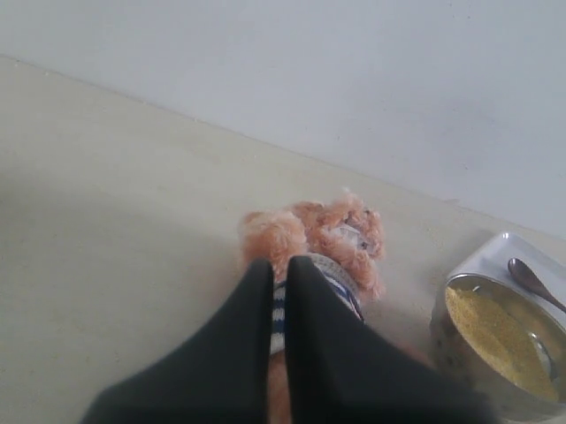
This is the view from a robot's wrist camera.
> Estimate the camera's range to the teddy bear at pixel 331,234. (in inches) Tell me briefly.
Approximately 14.5 in.
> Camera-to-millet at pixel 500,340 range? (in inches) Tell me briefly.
About 16.7 in from the camera.
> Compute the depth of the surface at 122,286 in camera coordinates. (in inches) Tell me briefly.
Approximately 14.8 in.
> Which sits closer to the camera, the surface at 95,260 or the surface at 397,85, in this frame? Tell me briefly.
Closer: the surface at 95,260
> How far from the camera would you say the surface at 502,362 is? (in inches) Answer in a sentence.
It's about 15.8 in away.
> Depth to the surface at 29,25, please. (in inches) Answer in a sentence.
It's roughly 24.7 in from the lens.
